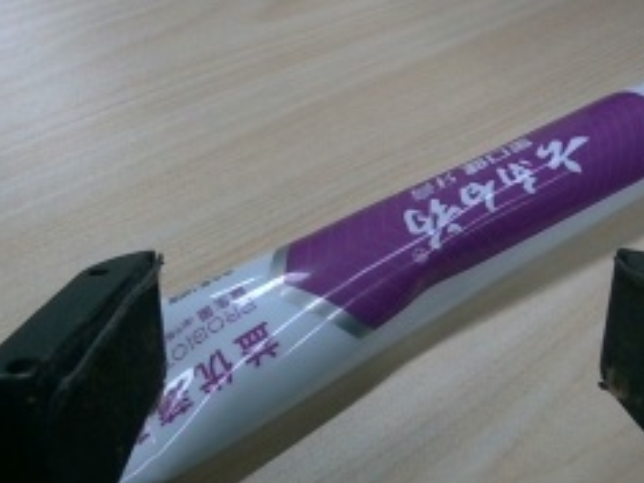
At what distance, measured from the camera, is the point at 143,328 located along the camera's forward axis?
8.7cm

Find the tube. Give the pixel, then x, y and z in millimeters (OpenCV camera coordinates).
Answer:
(470, 206), at (35, -8, 139)

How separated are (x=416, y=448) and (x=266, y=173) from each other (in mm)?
90

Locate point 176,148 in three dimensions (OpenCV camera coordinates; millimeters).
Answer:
(-45, -29, 184)

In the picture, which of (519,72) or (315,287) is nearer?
(315,287)

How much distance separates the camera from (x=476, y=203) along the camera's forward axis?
0.140 meters

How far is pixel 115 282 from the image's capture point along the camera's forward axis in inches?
3.31

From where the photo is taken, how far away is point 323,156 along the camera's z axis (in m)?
0.184

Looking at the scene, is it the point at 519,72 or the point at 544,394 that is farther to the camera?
the point at 519,72

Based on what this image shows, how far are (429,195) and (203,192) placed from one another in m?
0.068

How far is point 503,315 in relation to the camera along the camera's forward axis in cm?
15.1

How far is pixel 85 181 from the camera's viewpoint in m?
0.175

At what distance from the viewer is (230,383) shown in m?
0.120

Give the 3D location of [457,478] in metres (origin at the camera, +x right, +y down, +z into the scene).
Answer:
(0.029, 0.051, 0.126)

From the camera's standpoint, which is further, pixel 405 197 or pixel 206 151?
pixel 206 151

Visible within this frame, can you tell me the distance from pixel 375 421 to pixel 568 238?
0.078 meters

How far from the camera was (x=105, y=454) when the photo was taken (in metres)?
0.076

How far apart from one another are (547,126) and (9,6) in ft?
0.666
